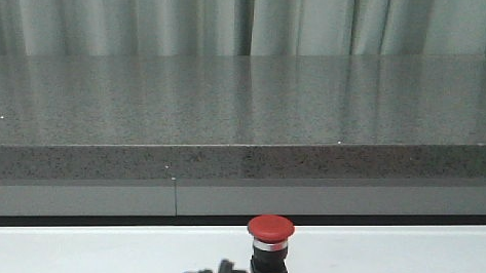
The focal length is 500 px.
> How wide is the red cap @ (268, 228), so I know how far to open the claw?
3.6 centimeters.
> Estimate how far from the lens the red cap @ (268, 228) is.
40.6 centimeters.
